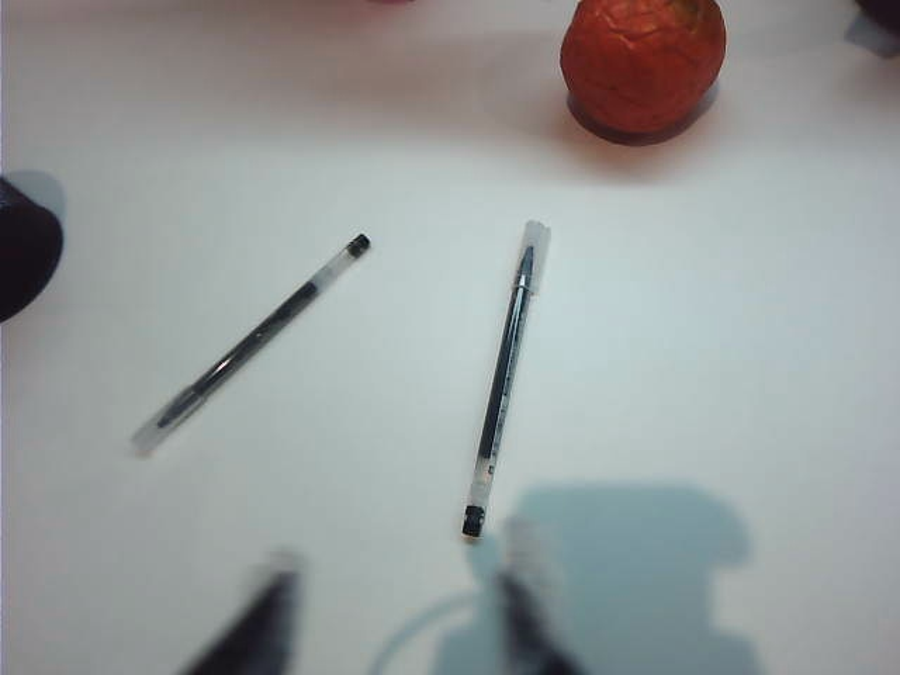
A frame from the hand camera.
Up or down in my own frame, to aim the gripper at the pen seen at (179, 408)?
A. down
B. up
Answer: A.
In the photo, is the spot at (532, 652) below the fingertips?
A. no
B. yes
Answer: B.
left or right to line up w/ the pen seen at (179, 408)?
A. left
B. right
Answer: A.
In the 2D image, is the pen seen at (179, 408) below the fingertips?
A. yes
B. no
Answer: B.
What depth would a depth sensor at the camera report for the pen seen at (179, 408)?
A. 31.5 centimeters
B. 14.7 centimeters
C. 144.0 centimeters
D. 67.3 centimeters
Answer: A.
